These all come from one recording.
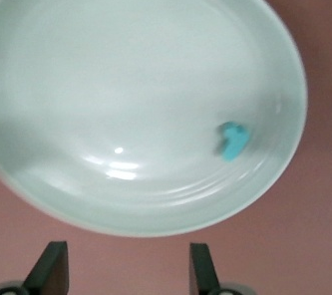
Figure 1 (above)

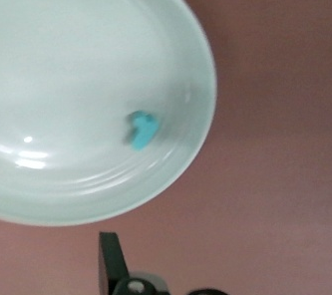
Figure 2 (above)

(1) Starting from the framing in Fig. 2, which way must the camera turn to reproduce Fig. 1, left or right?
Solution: Left.
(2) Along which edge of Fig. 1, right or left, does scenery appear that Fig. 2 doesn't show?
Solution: Left.
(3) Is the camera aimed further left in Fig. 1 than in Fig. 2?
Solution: Yes.
